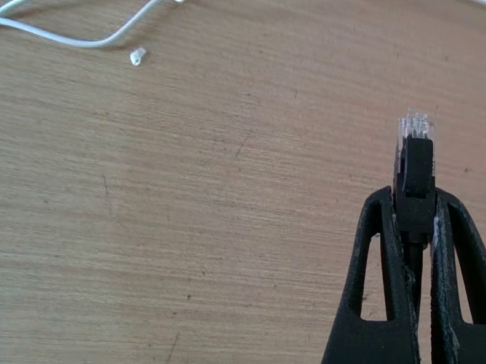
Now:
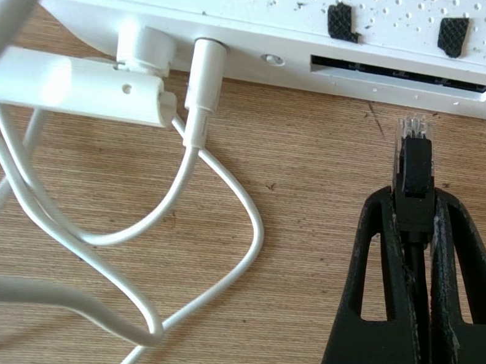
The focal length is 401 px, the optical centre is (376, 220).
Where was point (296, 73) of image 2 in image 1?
out of view
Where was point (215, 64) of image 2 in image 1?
out of view
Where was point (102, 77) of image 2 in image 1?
out of view
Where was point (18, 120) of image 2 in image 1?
out of view
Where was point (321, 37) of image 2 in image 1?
out of view
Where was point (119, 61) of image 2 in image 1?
out of view
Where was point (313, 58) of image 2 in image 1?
out of view
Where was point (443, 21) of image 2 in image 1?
out of view
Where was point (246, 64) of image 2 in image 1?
out of view
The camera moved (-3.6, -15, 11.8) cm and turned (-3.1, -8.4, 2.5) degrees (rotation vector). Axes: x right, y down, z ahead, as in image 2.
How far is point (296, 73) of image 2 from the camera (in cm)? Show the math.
Match in image 1: out of view, so can't triangulate
Estimated depth ≈ 12.6 cm
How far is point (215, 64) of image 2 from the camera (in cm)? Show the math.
Match in image 1: out of view, so can't triangulate
Estimated depth ≈ 11.2 cm
